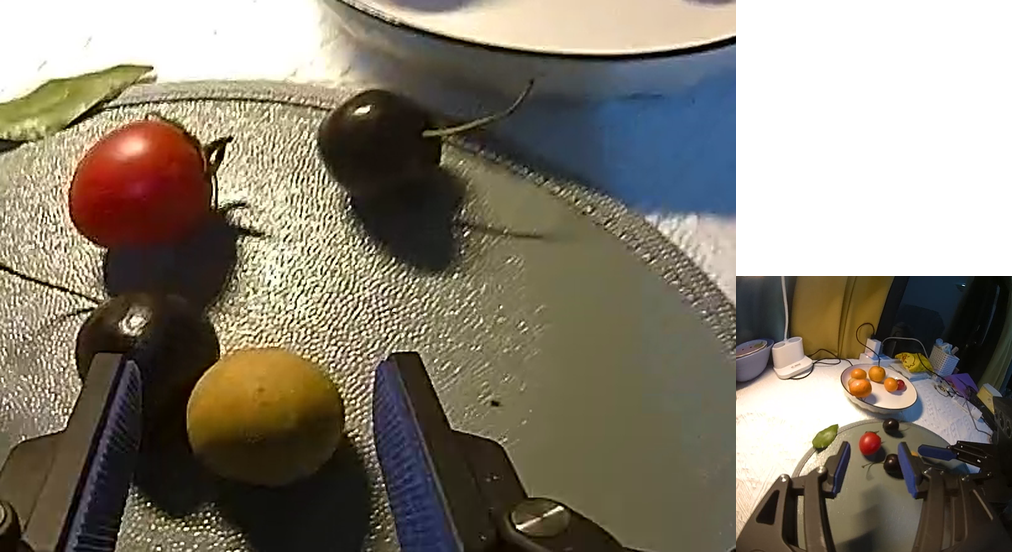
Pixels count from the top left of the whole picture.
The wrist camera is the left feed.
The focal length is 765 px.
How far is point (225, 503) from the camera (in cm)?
13.7
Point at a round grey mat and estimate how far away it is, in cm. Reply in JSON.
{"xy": [577, 356], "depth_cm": 14.0}
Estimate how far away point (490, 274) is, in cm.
15.8
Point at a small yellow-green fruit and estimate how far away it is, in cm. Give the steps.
Pixel: (264, 417)
Opposite edges: (186, 417), (346, 417)
Size in pixels = 346 − 186 = 160 px
Real size ≈ 2.8 cm
Depth = focal length × real size / size in pixels = 765 × 2.8 / 160 = 13.4 cm
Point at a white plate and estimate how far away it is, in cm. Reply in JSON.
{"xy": [552, 9], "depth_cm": 20.8}
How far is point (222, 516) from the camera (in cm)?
13.5
